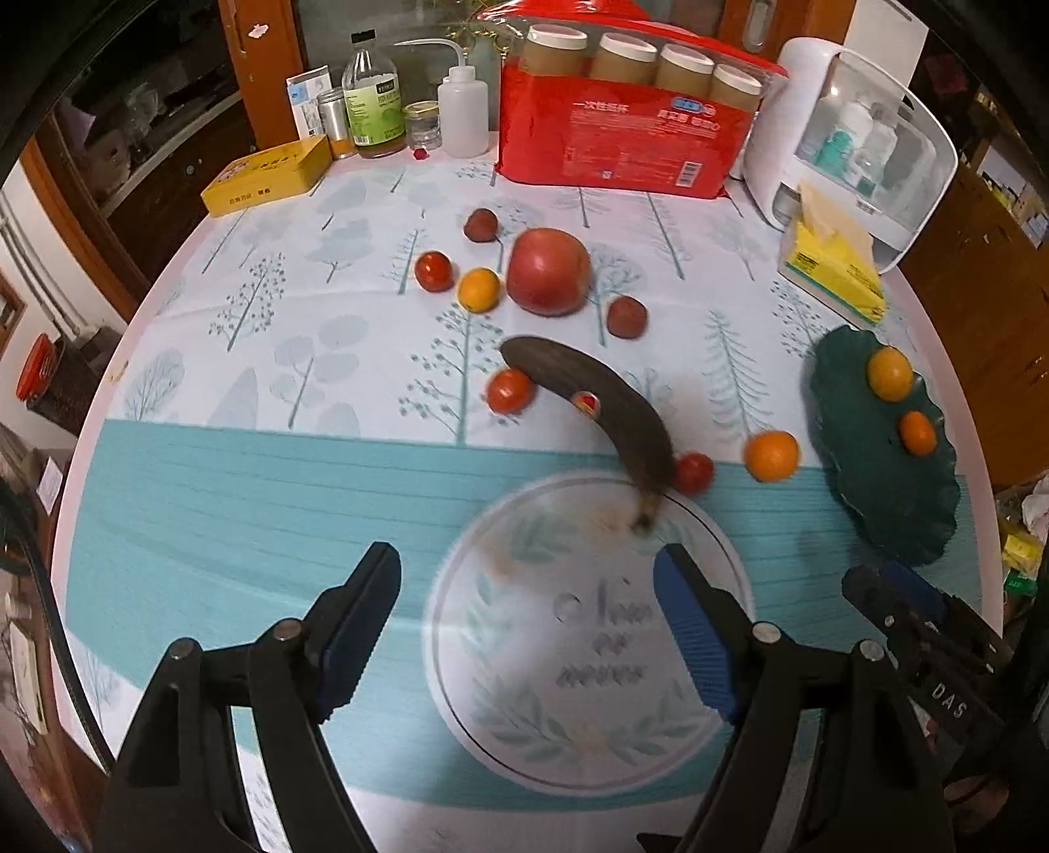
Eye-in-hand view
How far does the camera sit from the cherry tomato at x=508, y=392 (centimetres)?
25 centimetres
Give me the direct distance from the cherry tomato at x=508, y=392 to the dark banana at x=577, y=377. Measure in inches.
2 inches
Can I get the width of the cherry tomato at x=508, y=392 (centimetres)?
3 centimetres
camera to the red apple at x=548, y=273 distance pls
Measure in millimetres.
260 millimetres
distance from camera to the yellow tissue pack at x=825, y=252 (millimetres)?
304 millimetres
